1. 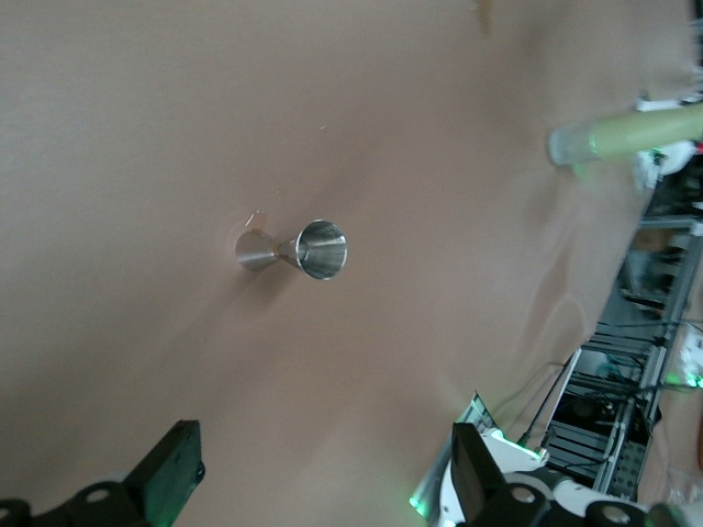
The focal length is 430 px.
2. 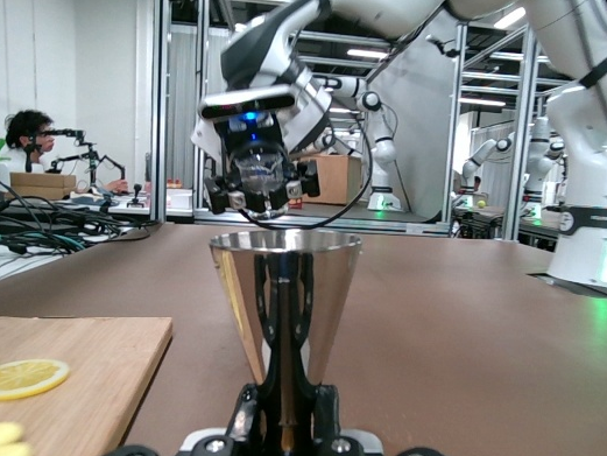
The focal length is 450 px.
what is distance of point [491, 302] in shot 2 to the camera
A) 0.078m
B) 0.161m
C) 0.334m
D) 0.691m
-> D
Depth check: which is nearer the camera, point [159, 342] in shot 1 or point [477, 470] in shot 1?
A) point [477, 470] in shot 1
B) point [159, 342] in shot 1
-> A
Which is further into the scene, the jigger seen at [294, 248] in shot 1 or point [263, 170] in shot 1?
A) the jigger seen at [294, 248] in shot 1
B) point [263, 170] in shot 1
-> B
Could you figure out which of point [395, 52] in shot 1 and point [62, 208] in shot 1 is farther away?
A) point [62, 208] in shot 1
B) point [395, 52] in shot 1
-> B
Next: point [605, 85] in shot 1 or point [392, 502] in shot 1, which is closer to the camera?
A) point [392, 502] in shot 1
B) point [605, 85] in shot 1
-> A
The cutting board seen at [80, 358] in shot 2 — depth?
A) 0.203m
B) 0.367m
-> B
